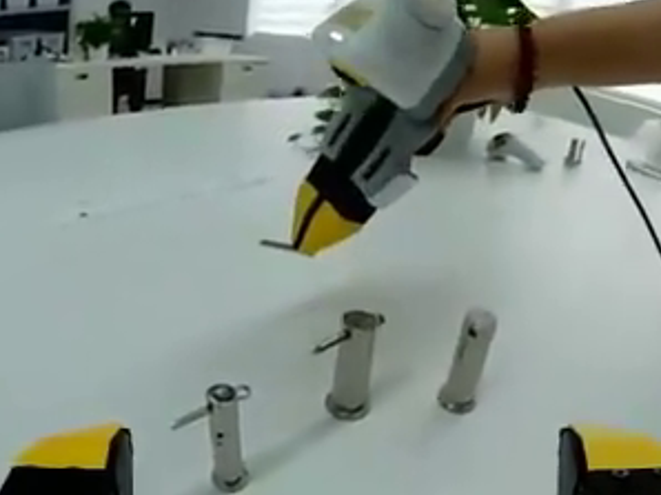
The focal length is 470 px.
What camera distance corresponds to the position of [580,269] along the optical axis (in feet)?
1.552

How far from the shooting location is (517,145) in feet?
2.893

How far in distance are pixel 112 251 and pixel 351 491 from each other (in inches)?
12.59

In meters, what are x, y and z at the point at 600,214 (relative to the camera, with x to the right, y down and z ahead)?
(0.434, -0.050, 0.667)

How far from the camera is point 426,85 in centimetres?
24.3

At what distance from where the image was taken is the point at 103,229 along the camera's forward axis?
45.6cm

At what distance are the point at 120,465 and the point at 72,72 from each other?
9.852 ft

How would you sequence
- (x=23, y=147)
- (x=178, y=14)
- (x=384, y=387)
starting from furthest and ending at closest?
1. (x=178, y=14)
2. (x=23, y=147)
3. (x=384, y=387)

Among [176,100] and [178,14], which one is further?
[178,14]

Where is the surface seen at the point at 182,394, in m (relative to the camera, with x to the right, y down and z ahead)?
(-0.090, 0.090, 0.267)

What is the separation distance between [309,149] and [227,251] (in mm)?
418

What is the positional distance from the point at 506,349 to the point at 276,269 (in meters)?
0.209

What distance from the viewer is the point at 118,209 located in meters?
0.507

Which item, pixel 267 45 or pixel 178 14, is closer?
pixel 267 45

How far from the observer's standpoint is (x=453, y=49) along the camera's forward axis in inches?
9.27

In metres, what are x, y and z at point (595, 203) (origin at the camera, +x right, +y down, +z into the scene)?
(0.459, -0.073, 0.719)

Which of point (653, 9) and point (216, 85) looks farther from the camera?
point (216, 85)

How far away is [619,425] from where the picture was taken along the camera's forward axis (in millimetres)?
258

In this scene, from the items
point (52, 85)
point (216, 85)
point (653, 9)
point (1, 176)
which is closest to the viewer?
point (653, 9)

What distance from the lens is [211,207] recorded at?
1.774 feet

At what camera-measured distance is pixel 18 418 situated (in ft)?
0.722

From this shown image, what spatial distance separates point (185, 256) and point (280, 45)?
378.0cm

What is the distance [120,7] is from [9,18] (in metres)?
1.607
